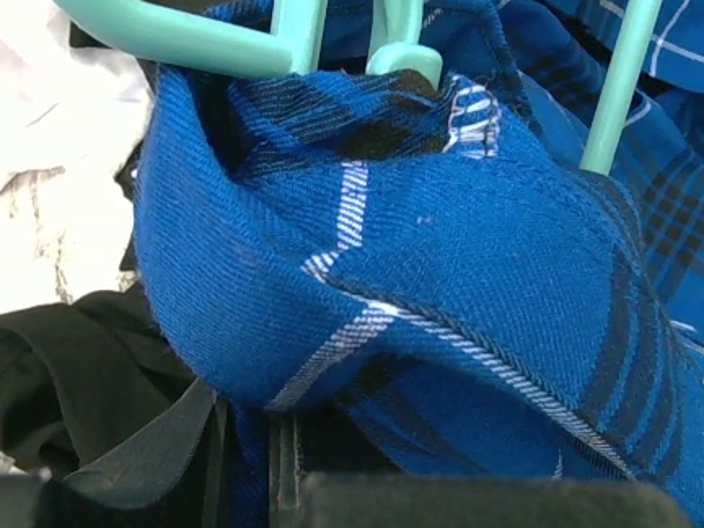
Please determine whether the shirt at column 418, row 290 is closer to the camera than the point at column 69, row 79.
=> yes
